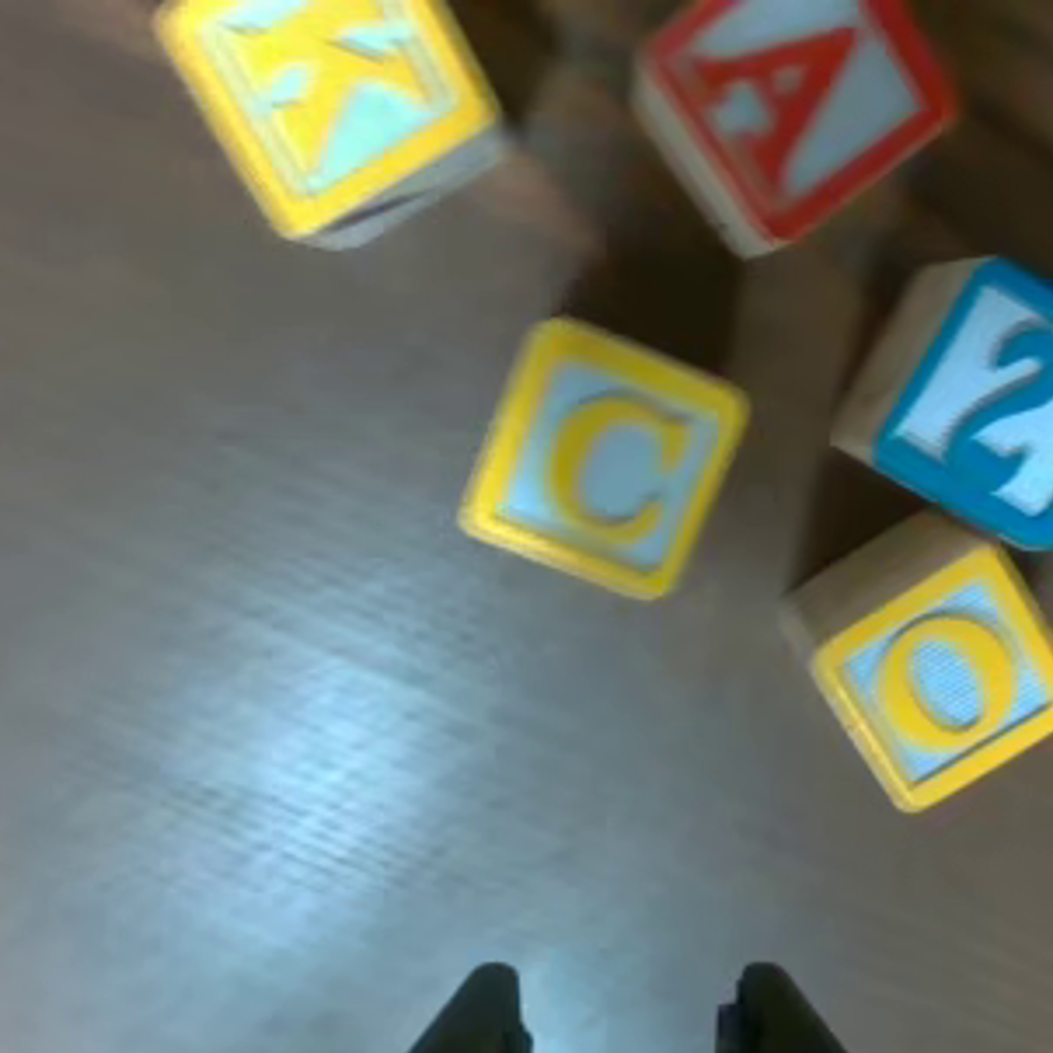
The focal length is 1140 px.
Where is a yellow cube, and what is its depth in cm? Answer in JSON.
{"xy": [618, 423], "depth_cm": 14.8}
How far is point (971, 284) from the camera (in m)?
0.14
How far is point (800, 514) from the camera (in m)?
0.18
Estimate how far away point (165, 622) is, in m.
0.19
